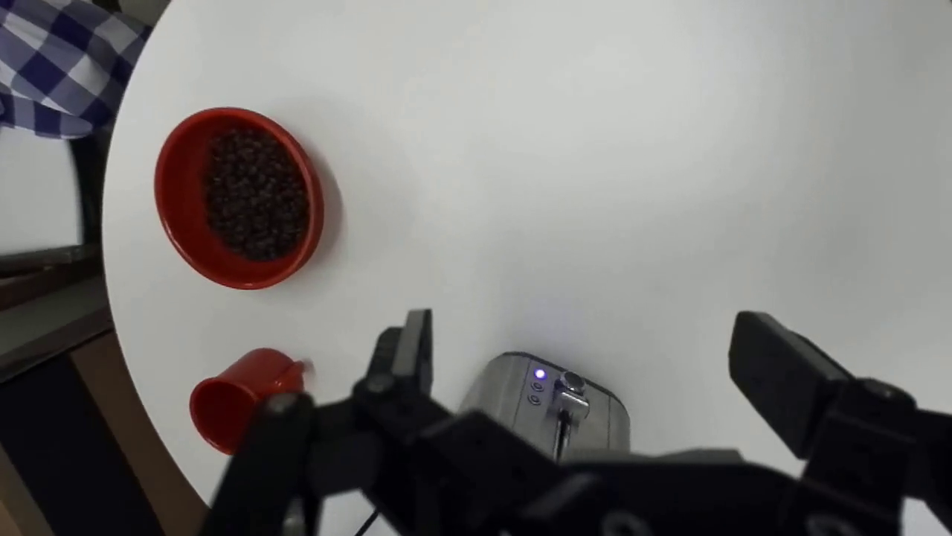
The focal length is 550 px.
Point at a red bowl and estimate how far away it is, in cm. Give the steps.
Pixel: (236, 272)
Opposite edges: (184, 120), (291, 273)
Apparent span = √((291 - 184)² + (273 - 120)²) = 187 px
True span ≈ 17.5 cm
Distance from the camera = focal length × true span / apparent span = 550 × 17.5 / 187 = 51.5 cm
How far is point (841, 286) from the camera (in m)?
0.45
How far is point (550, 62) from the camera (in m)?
0.46
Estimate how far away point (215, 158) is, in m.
0.54
